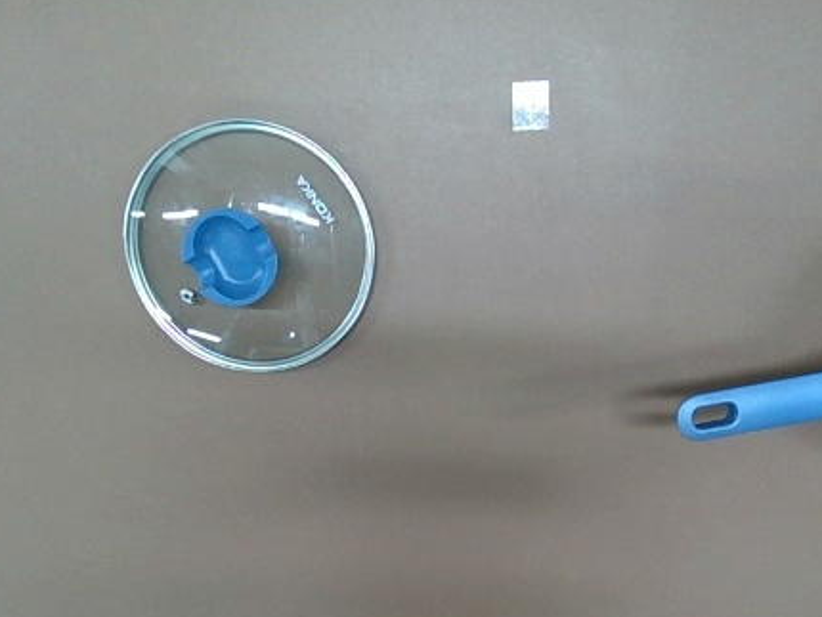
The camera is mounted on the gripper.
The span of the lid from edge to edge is 17.1 cm.
